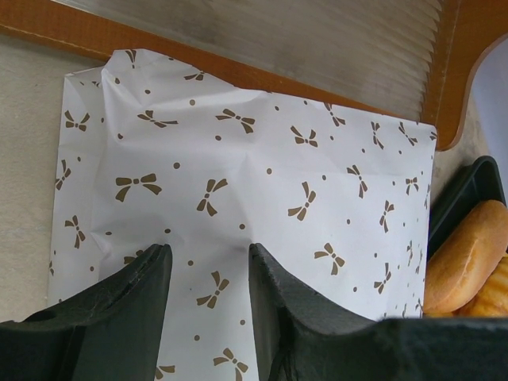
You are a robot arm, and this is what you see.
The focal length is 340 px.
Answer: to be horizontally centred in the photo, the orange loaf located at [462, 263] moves left.
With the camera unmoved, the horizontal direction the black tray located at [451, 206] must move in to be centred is left.
